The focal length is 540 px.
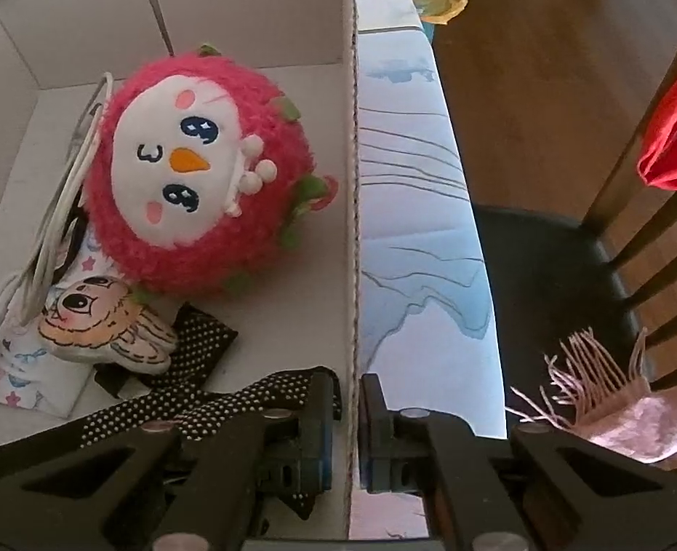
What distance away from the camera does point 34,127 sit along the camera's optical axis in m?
0.288

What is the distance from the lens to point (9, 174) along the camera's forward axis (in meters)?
0.274

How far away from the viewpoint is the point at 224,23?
0.879 feet

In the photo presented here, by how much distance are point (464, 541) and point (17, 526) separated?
5.2 cm

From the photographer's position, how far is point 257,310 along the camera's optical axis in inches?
9.30

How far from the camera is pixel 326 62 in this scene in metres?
0.298

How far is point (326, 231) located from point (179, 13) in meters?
0.144

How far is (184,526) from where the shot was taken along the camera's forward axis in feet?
0.188

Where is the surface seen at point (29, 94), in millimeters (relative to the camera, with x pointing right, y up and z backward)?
(-196, 113, -287)

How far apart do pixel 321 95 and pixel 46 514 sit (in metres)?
0.269

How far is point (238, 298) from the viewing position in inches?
9.39

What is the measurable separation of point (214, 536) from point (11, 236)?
10.41 inches

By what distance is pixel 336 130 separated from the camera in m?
0.277

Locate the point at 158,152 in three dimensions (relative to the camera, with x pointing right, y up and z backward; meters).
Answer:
(-0.065, 0.044, -0.182)

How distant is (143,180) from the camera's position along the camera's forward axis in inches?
7.25

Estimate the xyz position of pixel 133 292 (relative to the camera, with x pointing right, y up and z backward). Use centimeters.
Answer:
(-8.6, -0.8, -21.6)
